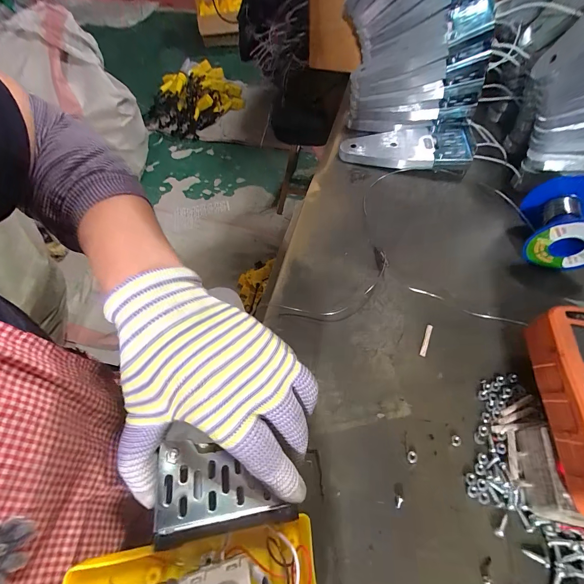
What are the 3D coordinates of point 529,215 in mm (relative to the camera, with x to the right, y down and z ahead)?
(256, -82, 327)

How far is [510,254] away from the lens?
32.3 centimetres

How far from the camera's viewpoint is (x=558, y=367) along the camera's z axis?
19.7 centimetres

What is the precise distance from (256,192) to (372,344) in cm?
136.9

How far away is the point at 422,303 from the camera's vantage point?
0.901ft

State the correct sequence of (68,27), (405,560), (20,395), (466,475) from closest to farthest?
(20,395)
(405,560)
(466,475)
(68,27)

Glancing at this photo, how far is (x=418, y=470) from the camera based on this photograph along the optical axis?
217 millimetres

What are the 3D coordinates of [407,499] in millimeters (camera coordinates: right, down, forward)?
(79, 142, 208)

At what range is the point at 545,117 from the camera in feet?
1.05

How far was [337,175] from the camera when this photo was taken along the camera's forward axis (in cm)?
39.8

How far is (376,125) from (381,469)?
1.386 feet

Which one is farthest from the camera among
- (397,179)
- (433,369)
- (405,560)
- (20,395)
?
(397,179)

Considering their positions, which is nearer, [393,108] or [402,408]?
[402,408]

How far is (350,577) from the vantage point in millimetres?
188

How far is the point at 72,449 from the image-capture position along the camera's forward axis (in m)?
0.18

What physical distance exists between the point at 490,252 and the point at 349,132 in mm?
249

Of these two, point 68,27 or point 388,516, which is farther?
point 68,27

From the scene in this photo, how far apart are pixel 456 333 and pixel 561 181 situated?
18.5cm

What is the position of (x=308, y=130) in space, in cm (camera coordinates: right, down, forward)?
(6.1, -58.7, 110.1)

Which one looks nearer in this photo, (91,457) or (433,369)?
(91,457)

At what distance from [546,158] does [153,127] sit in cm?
193.2

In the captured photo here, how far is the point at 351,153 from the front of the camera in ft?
1.32

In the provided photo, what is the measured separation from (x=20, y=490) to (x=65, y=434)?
31 millimetres
